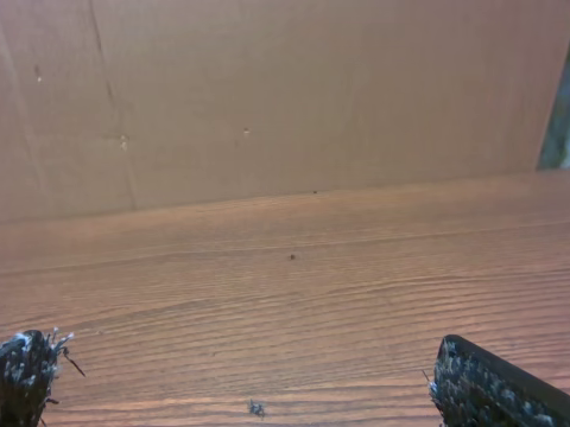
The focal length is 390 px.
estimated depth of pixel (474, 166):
645 mm
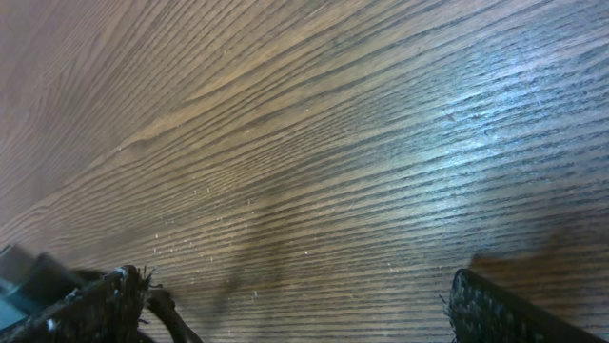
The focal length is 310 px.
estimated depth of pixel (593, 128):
99 mm
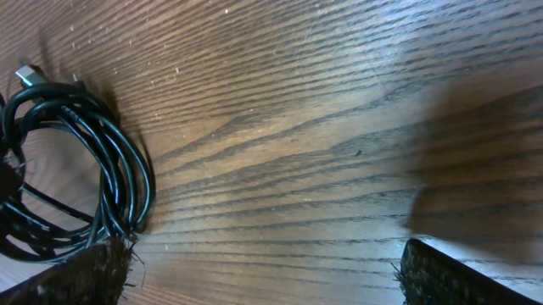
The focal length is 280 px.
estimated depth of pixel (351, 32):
98 mm
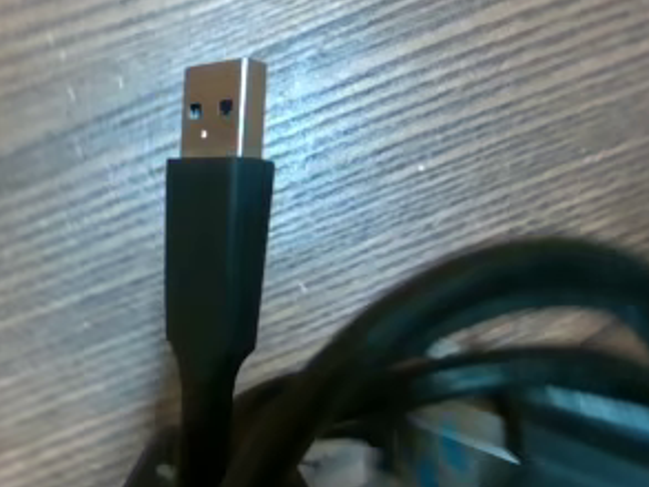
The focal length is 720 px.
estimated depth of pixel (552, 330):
190 mm
